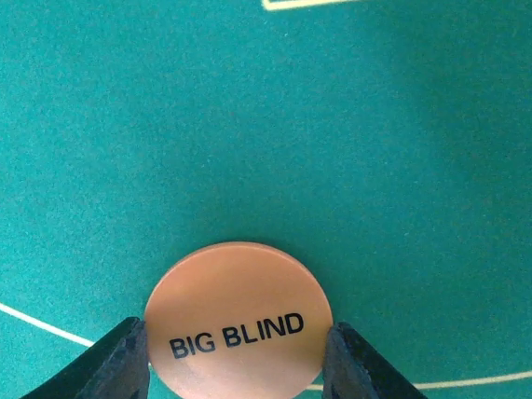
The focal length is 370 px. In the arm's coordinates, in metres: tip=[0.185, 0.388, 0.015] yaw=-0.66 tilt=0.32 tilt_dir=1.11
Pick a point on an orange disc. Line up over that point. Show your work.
Orange disc: at (238, 319)
Going straight down, the gripper lands at: (239, 335)
Gap right in the image ≈ 0.000 m
Gap up in the image ≈ 0.005 m
Image right, in the arm's axes = (cos(yaw), sin(yaw)) = (cos(-0.66), sin(-0.66)) = (0.790, -0.613)
Image up, in the arm's axes = (-sin(yaw), cos(yaw)) = (0.613, 0.790)
Move = gap right × image right + gap up × image up = 0.000 × (0.790, -0.613) + 0.005 × (0.613, 0.790) = (0.003, 0.004) m
Target = tip + move = (0.185, 0.388) + (0.003, 0.004) = (0.188, 0.392) m
Distance to move = √(0.003² + 0.004²) = 0.005 m
Already lined up (within 0.02 m)? 0.005 < 0.02, so yes
